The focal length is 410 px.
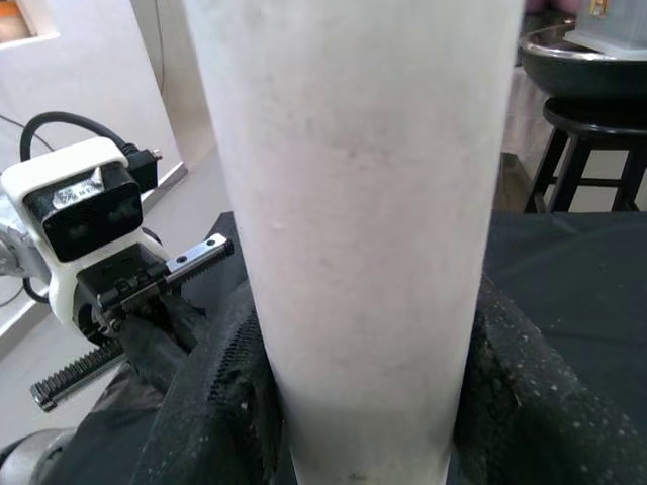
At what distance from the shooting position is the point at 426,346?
0.057 m

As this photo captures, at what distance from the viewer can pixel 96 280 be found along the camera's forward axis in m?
0.202

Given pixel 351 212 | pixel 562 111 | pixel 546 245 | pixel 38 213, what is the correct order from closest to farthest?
pixel 351 212 < pixel 38 213 < pixel 546 245 < pixel 562 111

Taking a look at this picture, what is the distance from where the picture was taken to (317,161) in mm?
52

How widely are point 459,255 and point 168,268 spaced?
18.9 cm

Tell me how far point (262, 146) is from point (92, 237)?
17.7 cm

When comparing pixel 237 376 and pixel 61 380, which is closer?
pixel 237 376

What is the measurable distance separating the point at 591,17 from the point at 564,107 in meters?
0.168

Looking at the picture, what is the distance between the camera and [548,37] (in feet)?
2.788

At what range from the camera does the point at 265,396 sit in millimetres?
64

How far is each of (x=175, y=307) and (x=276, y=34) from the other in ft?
0.627

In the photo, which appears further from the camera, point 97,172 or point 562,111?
point 562,111

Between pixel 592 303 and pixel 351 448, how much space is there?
1.140 feet

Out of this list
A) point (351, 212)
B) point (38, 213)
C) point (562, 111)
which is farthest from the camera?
point (562, 111)

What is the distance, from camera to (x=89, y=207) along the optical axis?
0.185 m

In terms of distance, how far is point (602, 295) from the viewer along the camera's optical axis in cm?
34.4

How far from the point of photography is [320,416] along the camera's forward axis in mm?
64

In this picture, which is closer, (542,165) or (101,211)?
(101,211)

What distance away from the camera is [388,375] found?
0.190ft

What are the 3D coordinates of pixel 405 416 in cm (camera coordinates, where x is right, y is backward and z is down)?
(1.2, -6.2, 2.7)

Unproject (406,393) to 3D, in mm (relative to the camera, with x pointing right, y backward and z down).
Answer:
(12, -60, 23)

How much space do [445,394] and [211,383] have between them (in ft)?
0.116

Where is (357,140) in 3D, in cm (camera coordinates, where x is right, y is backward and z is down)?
(0.4, -5.2, -1.2)
